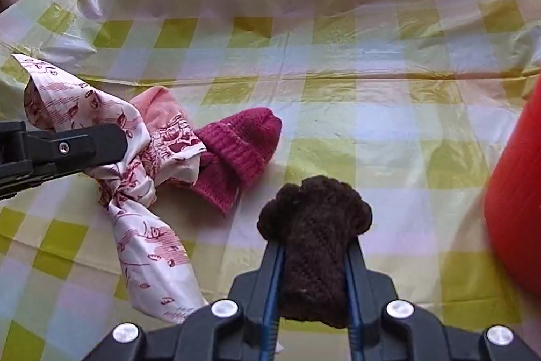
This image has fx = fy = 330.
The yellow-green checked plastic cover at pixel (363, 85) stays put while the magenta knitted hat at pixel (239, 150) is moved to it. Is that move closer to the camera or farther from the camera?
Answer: farther
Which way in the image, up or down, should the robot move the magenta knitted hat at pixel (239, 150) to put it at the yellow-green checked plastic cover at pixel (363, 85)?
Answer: up
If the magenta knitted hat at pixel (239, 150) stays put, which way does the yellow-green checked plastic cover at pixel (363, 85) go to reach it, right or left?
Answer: left
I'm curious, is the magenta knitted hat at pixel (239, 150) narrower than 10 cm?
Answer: Yes
